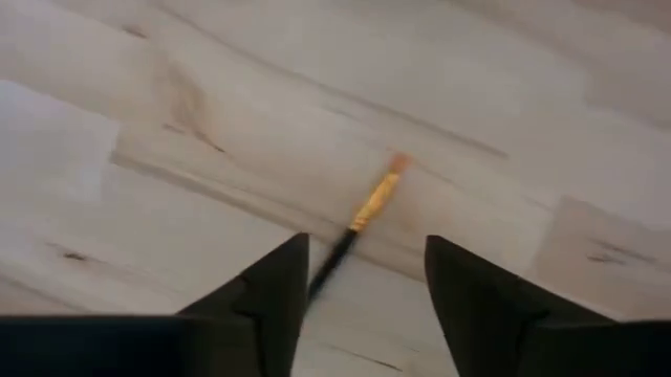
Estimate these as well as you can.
Input: from the fingertips, is the paintbrush under 3 centimetres away
Output: no
